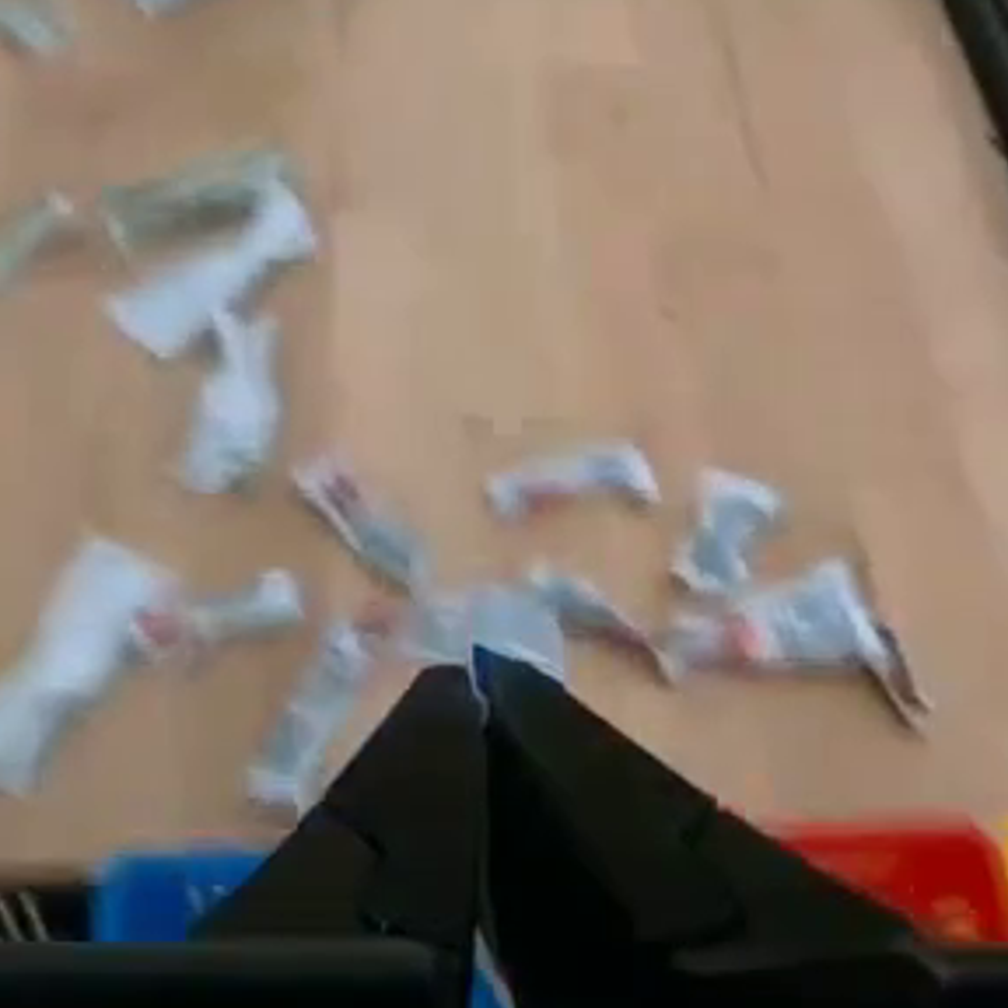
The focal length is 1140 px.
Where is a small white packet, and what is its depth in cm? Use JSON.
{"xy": [600, 470], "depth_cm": 40.4}
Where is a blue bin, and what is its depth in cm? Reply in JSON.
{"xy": [162, 890], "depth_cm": 27.6}
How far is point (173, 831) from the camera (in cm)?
33.3
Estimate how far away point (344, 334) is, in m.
0.430
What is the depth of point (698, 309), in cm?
44.7
